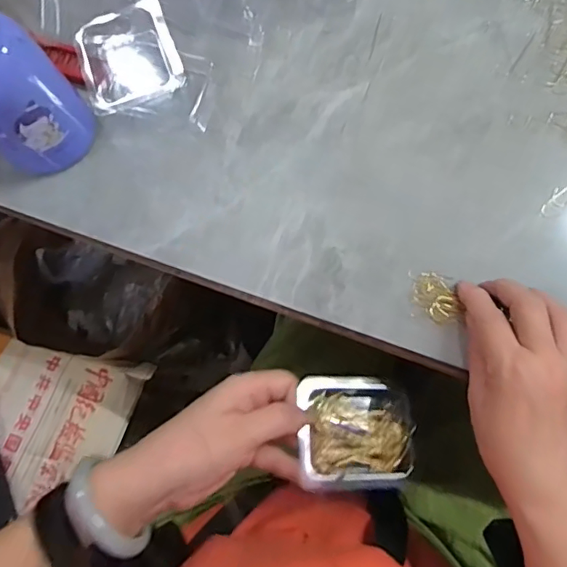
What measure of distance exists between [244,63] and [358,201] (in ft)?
0.548

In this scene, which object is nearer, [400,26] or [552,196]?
[552,196]

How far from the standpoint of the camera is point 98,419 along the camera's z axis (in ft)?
2.228

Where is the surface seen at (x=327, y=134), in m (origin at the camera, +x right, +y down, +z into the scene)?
(0.038, -0.127, 0.431)

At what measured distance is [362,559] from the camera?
1.310ft

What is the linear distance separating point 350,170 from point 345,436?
0.668 feet

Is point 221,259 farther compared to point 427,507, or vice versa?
point 427,507

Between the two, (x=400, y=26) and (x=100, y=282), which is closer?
(x=400, y=26)

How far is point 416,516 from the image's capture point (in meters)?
0.517

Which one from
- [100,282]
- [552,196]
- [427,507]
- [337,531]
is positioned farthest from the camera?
[100,282]

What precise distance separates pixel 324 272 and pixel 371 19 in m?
0.241

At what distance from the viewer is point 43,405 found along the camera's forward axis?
2.272ft

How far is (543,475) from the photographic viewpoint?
1.055ft

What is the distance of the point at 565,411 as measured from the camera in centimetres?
32.7

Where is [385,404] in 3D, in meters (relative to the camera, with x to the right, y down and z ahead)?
(0.079, 0.090, 0.409)

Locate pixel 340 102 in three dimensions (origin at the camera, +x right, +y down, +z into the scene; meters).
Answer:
(0.049, -0.156, 0.435)

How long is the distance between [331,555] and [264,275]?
202mm

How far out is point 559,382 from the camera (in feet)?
1.065

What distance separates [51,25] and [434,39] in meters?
0.339

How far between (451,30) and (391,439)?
0.349 metres

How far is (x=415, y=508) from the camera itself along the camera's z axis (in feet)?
1.722

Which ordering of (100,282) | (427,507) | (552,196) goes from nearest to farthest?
1. (552,196)
2. (427,507)
3. (100,282)

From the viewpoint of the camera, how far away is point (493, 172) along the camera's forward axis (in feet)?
1.329
